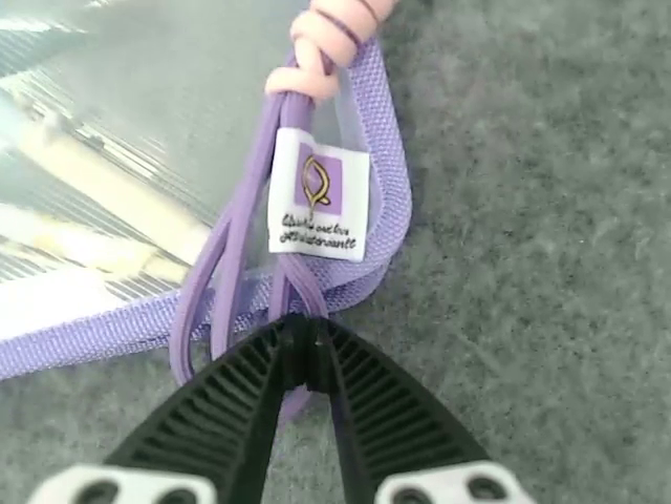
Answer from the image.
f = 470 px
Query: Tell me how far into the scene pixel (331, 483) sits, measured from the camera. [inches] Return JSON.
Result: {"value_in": 5.1}
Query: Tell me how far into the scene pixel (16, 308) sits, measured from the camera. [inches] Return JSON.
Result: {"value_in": 5.4}
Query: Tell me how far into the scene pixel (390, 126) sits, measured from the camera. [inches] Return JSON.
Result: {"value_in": 5.2}
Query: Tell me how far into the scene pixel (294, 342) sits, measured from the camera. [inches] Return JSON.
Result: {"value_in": 4.6}
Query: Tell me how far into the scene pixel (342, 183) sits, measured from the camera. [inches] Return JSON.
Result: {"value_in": 5.0}
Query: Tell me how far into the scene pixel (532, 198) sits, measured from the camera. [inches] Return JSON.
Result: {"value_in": 5.4}
